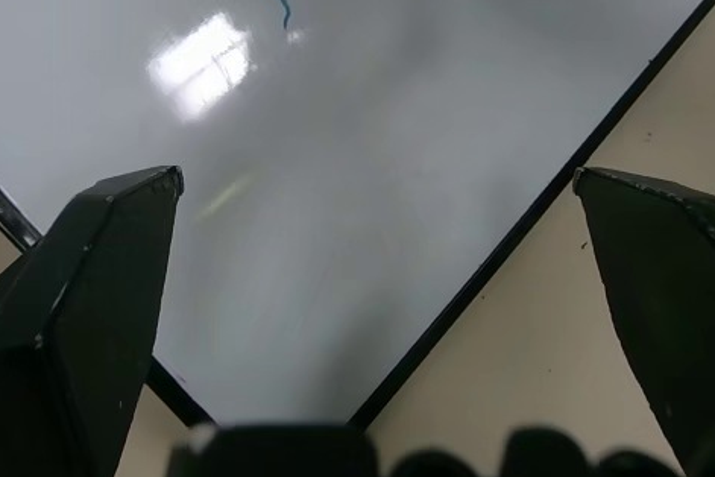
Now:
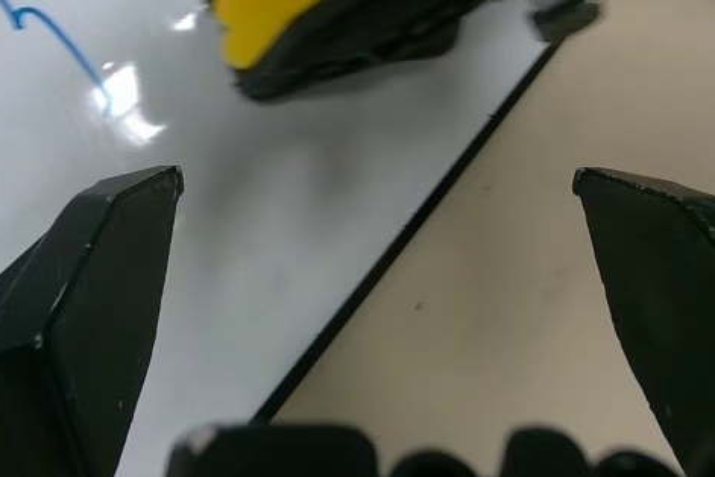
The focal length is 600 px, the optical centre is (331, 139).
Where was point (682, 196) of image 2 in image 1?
on the gripper
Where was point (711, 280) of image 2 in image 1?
on the gripper
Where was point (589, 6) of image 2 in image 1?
moved
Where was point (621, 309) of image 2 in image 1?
on the gripper
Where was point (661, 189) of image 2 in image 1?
on the gripper
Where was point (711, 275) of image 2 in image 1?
on the gripper
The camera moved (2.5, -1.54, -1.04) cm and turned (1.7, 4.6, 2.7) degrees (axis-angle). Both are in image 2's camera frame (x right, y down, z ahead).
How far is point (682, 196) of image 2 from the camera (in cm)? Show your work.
Match in image 1: it moves with the camera, so can't triangulate
Estimated depth ≈ 7.8 cm
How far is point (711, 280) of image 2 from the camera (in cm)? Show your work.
Match in image 1: it moves with the camera, so can't triangulate
Estimated depth ≈ 7.0 cm
